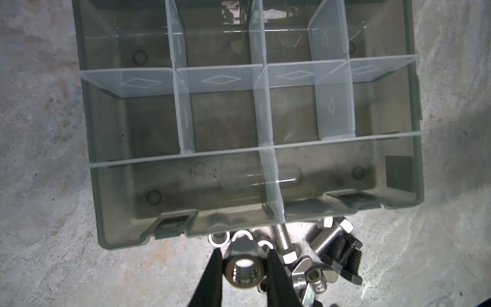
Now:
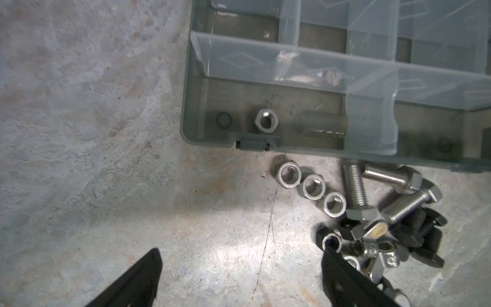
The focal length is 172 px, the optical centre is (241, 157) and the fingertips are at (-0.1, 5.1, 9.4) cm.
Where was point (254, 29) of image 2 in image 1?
[165, 108]
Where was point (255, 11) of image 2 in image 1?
[161, 93]
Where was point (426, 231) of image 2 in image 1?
[348, 254]
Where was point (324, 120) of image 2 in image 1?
[246, 175]
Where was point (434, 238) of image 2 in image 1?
[354, 259]
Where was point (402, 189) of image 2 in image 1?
[321, 225]
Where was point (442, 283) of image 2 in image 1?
[372, 290]
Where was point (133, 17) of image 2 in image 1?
[50, 121]
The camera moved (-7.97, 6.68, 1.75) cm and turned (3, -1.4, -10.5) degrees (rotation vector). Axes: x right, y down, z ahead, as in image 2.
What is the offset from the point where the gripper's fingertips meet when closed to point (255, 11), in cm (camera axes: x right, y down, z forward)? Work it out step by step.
In image 1: (161, 93)
Lens distortion: small
Corrected for the turn = (161, 93) rotated by (-3, 1.4, 10.5) degrees = (179, 91)
Shift in y = 91 - 11 = 80 px
Pixels from centre = 91 - 157 = -66 px
Depth = (focal length × move down - pixels from centre × move ahead) / shift = (172 × 6.68 - (-66) × 1.75) / 80 = (1148.96 - (-115.5)) / 80 = 1264.46 / 80 = 15.8 cm
Right of the camera ≈ 1.3 cm
Down from the camera ≈ -12.6 cm
Offset = (right, down, depth) - fingertips = (1.3, -12.6, 15.8) - (-0.1, 5.1, 9.4) = (1.4, -17.7, 6.4) cm
Is that point where the fingertips would close? no
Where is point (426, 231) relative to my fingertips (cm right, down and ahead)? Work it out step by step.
In image 1: (348, 254)
Lens distortion: small
Corrected for the turn = (348, 254) rotated by (-3, 1.4, 10.5) degrees = (336, 287)
Shift in x = 336 - 426 = -90 px
Pixels from centre = 336 - 241 = 95 px
Depth = (focal length × move right - pixels from centre × move ahead) / shift = (172 × (-7.97) - 95 × 1.75) / (-90) = (-1370.84 - 166.25) / (-90) = -1537.09 / (-90) = 17.1 cm
Right of the camera ≈ 18.5 cm
Down from the camera ≈ 6.9 cm
Offset = (right, down, depth) - fingertips = (18.5, 6.9, 17.1) - (-0.1, 5.1, 9.4) = (18.6, 1.8, 7.7) cm
Is that point where the fingertips would close? no
